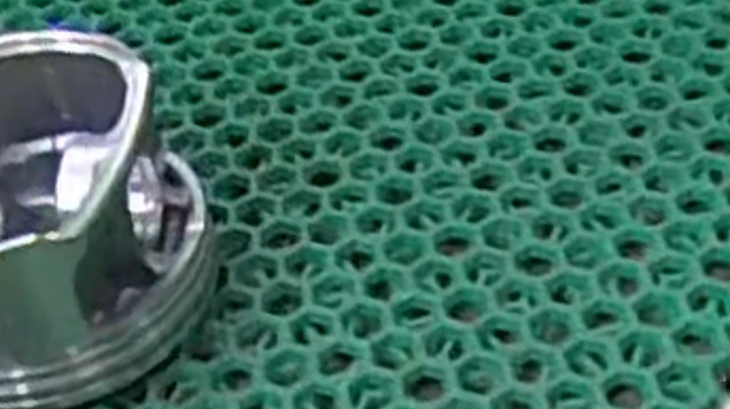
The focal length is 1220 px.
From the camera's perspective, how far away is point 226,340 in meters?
0.281

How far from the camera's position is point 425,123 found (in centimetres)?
32.5

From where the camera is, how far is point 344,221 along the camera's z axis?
0.301 m

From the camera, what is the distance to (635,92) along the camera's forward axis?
32.2cm

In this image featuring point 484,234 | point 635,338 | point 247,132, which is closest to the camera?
point 635,338

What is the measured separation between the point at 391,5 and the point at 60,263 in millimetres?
156

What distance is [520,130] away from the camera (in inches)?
12.46

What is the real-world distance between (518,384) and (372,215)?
0.065 metres

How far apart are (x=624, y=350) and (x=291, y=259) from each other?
0.275 feet

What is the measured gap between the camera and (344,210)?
0.305m

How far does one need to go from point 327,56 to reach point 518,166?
0.074 m

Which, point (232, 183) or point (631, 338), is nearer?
point (631, 338)

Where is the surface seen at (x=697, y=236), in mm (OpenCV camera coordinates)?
(78, 7, 283)

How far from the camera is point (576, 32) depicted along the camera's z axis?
342 millimetres

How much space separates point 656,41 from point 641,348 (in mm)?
108

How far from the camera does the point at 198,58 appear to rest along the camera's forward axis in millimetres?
358

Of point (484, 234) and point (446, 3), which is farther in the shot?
point (446, 3)

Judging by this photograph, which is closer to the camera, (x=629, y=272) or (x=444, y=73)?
(x=629, y=272)

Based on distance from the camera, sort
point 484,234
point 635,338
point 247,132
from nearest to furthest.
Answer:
1. point 635,338
2. point 484,234
3. point 247,132

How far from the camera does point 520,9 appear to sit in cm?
35.4

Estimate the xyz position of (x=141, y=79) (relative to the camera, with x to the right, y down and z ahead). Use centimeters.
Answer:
(-5.0, -2.8, 28.0)

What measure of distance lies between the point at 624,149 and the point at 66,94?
0.453ft

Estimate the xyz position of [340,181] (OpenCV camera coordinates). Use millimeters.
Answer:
(-6, -6, 314)
